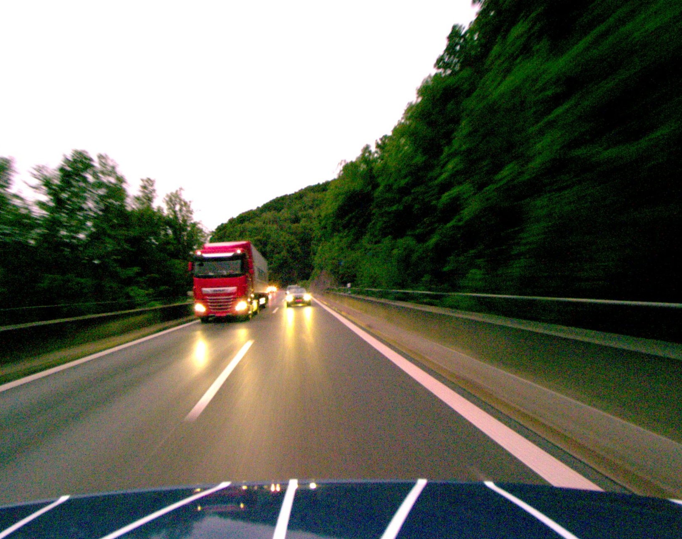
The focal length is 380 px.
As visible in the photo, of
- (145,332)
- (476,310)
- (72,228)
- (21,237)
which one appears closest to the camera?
(145,332)

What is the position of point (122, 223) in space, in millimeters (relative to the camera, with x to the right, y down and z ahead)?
(-28482, -5975, 46712)

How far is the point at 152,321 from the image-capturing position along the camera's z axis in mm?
14615

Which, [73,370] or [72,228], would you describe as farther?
[72,228]

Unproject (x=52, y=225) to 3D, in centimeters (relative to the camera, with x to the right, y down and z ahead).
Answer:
(-3011, -467, 3655)

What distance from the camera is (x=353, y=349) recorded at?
30.9 feet

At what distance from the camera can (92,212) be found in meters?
40.7

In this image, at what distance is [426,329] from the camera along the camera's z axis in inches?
359

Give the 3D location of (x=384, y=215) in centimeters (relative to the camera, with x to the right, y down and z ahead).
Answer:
(484, -622, 4648)

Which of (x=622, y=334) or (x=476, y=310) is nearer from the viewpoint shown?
(x=622, y=334)

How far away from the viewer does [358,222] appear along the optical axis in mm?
50099

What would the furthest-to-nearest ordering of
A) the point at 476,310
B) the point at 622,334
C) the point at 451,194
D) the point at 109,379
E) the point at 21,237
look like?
the point at 21,237
the point at 451,194
the point at 476,310
the point at 622,334
the point at 109,379

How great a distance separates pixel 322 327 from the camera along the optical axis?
14.2 meters

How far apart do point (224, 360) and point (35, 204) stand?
47.6 meters

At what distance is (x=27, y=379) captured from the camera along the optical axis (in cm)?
651

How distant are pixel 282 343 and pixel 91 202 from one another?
1570 inches

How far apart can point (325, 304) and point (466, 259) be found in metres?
10.5

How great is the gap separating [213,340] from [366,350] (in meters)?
5.26

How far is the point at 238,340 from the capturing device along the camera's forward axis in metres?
11.7

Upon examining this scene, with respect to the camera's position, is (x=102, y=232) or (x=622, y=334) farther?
(x=102, y=232)

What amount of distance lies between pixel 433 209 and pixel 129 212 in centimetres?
4006

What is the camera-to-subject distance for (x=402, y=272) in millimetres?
30032

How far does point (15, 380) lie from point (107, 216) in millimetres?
41570
